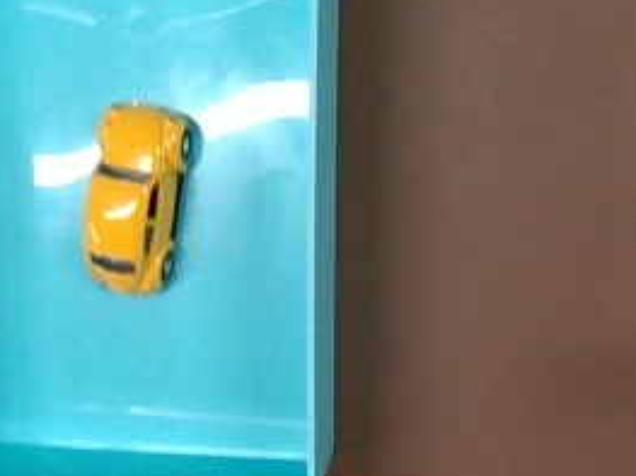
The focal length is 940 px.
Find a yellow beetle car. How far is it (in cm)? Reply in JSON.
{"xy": [146, 143], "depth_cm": 49.5}
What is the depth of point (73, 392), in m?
0.557
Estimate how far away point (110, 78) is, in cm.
51.9
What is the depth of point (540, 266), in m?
0.526
